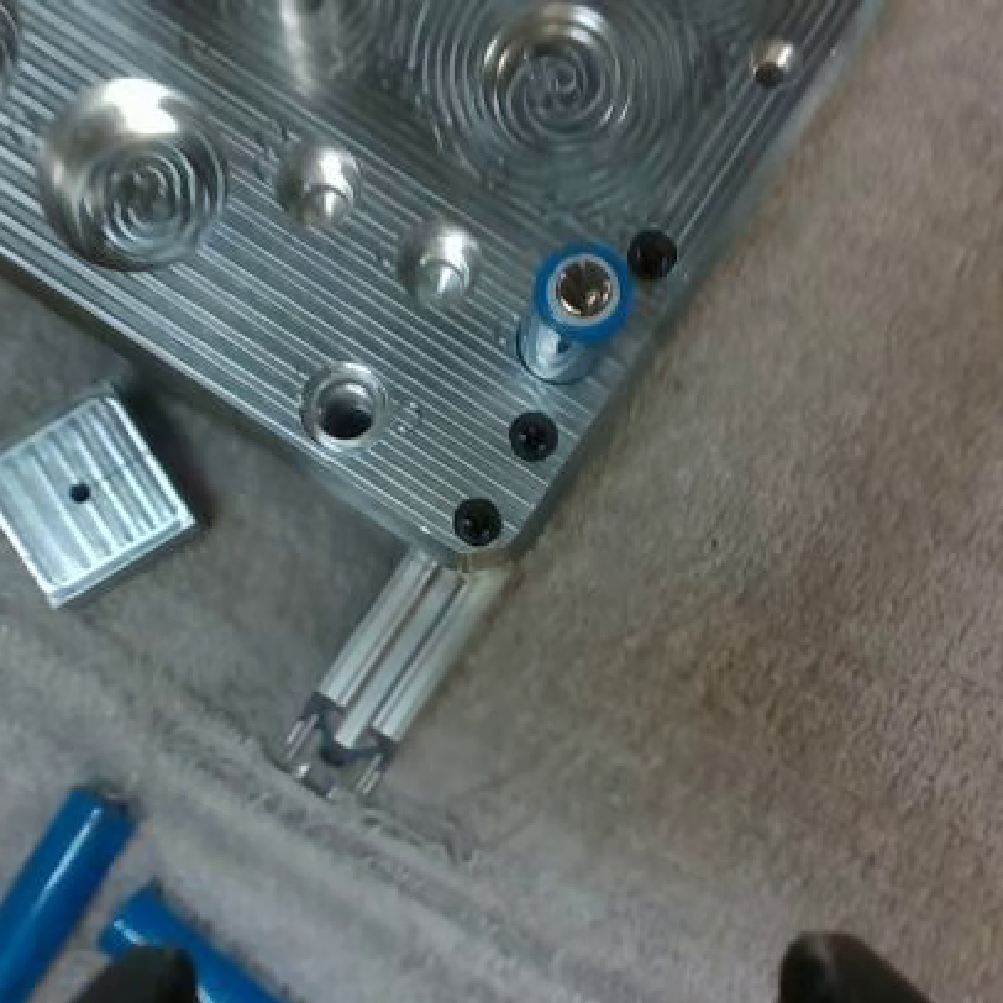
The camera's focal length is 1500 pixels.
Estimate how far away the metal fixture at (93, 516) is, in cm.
35.2
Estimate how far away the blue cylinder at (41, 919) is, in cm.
37.0
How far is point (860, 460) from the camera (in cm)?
38.0
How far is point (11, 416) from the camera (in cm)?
38.2
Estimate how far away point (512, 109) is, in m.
0.324
